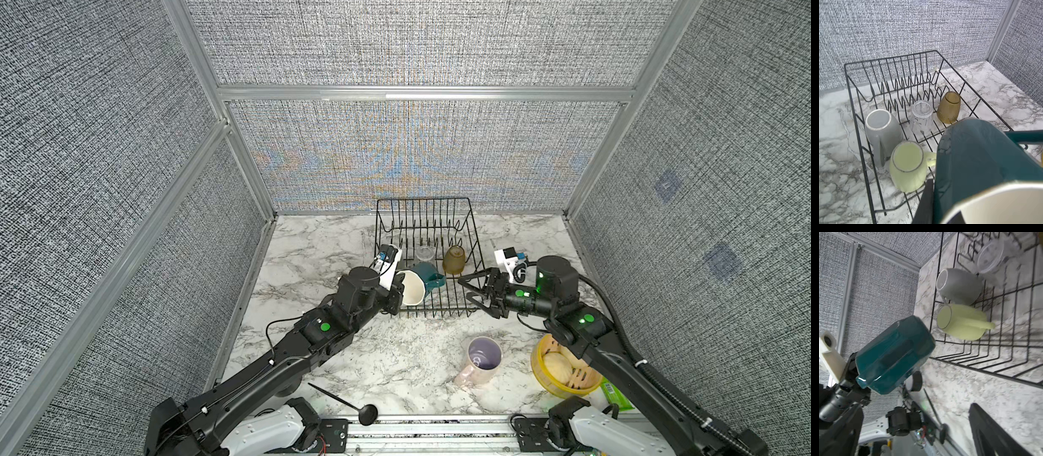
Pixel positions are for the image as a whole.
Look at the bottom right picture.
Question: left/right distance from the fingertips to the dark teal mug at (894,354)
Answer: 1.1 inches to the left, roughly.

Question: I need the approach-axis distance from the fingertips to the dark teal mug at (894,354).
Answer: 2.9 inches or so.

